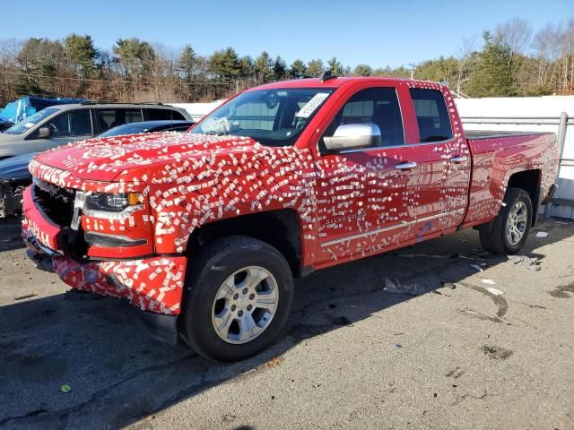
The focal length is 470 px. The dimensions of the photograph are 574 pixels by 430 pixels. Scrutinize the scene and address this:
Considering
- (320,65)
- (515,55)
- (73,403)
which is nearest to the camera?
(73,403)

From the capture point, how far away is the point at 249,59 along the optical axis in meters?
61.3

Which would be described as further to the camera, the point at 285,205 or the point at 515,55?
the point at 515,55

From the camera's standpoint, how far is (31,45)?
143 ft

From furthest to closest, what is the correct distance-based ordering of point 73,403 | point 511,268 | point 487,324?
1. point 511,268
2. point 487,324
3. point 73,403

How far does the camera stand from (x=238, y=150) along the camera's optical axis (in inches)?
126

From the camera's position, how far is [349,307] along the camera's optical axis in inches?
168

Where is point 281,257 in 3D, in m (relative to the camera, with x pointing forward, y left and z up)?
(3.32, 0.04, -0.30)

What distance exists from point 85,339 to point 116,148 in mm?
1498

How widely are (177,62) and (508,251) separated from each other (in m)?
52.0

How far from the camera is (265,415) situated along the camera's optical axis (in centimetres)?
271

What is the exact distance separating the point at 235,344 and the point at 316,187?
4.10ft

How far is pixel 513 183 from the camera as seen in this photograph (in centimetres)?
609

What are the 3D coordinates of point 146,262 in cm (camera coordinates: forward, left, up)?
(277, 83, -28)

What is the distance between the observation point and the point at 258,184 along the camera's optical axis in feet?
10.2

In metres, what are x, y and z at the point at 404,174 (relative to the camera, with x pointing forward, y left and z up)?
(4.09, -1.04, 0.36)

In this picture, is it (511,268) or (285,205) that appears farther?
(511,268)

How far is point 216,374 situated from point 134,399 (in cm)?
54

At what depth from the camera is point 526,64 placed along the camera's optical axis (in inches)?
1622

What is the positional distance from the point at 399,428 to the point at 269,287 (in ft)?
4.11

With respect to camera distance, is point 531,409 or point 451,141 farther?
point 451,141

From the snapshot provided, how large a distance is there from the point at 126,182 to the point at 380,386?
6.69 ft

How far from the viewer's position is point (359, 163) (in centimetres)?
372
